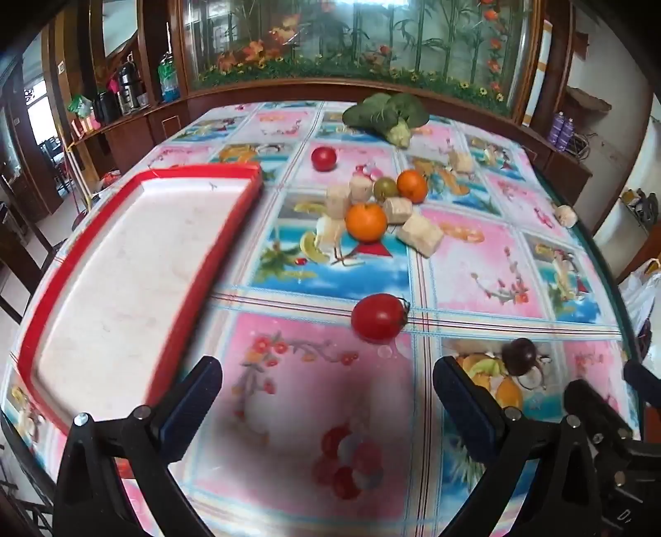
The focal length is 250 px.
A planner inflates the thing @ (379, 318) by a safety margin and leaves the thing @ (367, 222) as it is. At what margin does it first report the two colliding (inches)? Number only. 2.6
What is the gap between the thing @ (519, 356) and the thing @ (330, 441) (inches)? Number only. 4.7
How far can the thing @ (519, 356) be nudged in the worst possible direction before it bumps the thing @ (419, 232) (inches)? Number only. 3.7
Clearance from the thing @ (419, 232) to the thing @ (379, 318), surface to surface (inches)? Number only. 2.7
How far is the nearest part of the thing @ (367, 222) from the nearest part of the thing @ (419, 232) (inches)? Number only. 0.4
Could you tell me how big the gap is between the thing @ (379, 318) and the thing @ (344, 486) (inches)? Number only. 3.0
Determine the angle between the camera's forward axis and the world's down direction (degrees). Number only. 40
